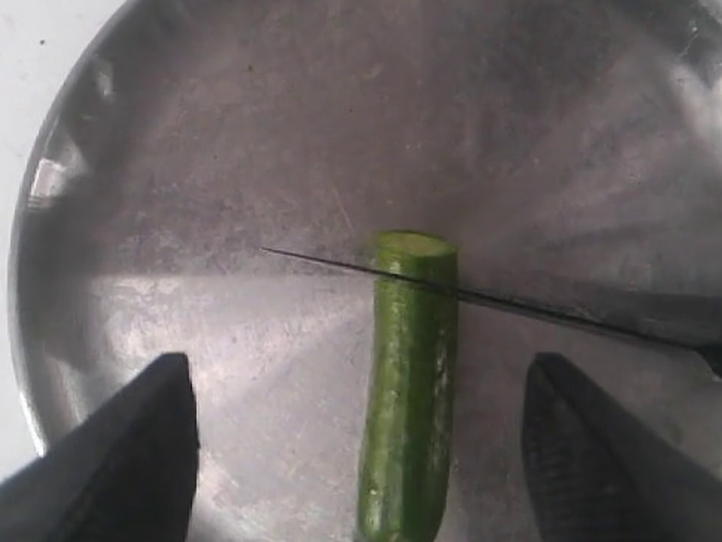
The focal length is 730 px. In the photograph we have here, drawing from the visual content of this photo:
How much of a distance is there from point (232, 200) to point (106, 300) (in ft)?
0.170

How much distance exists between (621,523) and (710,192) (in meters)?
0.192

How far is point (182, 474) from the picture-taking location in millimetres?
112

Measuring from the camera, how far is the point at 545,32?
0.810 feet

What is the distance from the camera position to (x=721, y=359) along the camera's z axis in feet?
0.784

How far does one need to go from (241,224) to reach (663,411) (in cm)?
14.8

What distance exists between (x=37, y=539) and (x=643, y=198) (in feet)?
0.732

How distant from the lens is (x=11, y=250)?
0.249 m

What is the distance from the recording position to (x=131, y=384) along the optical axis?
105mm

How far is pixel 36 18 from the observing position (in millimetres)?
253

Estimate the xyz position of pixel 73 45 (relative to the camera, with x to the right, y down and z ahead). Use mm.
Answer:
(-101, -79, 253)

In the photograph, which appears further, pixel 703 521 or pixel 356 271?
pixel 356 271

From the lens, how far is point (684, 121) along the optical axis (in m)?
0.245

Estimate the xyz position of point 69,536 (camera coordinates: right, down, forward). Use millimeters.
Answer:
(-28, 25, 72)

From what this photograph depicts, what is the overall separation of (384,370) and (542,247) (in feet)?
0.240

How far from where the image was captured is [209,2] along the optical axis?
24.1 centimetres

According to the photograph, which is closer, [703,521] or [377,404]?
[703,521]

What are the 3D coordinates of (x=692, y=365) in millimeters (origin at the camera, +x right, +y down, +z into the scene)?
(107, 30, 243)

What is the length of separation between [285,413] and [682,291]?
0.136 meters

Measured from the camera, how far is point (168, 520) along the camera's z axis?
0.351 ft
